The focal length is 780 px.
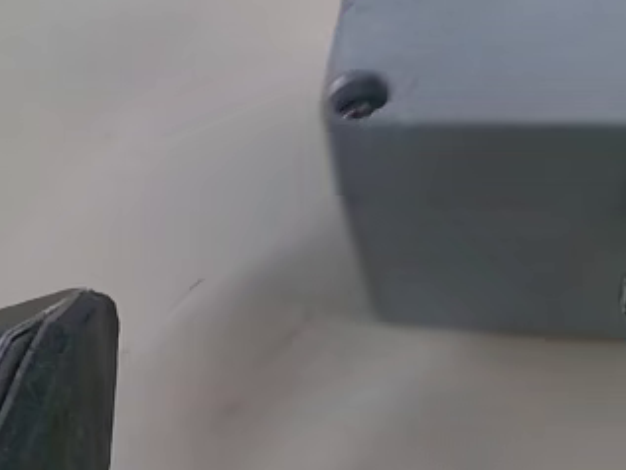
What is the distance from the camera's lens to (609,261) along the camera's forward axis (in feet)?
0.352

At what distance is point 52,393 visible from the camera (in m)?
0.071

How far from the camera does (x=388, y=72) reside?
0.094 m

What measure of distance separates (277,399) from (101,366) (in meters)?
0.050

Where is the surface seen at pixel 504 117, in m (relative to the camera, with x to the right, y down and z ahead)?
(0.022, -0.013, 0.089)

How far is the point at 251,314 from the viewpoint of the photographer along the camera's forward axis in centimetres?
14.2

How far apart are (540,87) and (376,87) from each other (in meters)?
0.019

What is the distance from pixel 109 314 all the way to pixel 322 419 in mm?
49

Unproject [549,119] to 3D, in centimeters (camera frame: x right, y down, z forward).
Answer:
(2.7, -1.3, 8.8)

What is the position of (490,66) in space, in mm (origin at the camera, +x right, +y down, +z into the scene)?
(21, -20, 93)

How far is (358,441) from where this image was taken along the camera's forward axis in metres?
0.127

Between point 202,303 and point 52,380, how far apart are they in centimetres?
7.3

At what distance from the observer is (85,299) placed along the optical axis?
0.284 ft

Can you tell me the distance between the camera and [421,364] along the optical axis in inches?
5.22

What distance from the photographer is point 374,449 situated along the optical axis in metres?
0.125

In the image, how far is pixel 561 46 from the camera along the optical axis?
93 millimetres
